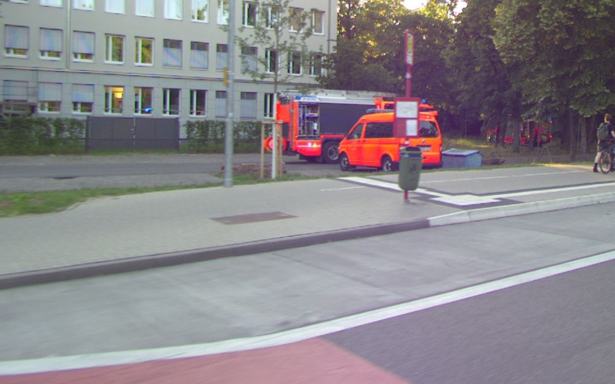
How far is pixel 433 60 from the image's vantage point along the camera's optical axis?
5032cm

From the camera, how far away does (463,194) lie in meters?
11.8

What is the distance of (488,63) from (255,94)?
17615 millimetres

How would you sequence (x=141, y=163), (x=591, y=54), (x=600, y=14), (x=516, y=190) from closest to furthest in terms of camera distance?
(x=516, y=190), (x=600, y=14), (x=591, y=54), (x=141, y=163)

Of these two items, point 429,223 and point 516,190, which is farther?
point 516,190

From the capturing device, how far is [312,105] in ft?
86.5

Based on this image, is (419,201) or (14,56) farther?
(14,56)

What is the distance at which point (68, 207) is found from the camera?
10.4 m

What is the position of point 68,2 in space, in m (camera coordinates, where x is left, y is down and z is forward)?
(14.78, -11.51, 38.71)

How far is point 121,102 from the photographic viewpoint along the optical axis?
40.7 m

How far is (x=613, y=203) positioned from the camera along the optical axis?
39.1 feet

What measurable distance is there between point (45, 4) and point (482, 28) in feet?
95.3

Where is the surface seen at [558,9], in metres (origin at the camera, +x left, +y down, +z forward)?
(-9.77, -6.82, 21.62)

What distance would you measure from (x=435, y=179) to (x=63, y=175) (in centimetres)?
1202

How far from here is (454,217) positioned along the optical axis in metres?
10.0

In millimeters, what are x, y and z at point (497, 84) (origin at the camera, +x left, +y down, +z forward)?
(-12131, -6555, 36269)

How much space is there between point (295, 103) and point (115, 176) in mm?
8552

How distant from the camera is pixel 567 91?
2421cm

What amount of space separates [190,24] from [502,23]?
22.8m

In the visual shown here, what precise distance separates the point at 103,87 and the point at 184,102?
508cm

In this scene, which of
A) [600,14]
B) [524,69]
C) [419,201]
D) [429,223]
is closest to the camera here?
[429,223]

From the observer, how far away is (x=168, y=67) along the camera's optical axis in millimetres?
41509

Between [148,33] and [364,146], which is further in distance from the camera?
[148,33]
